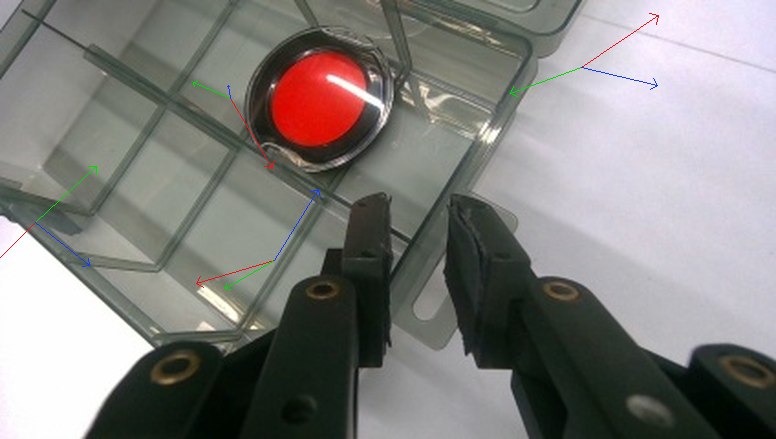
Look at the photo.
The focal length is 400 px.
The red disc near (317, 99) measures 39 mm across.
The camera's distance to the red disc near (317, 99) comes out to 155 mm.
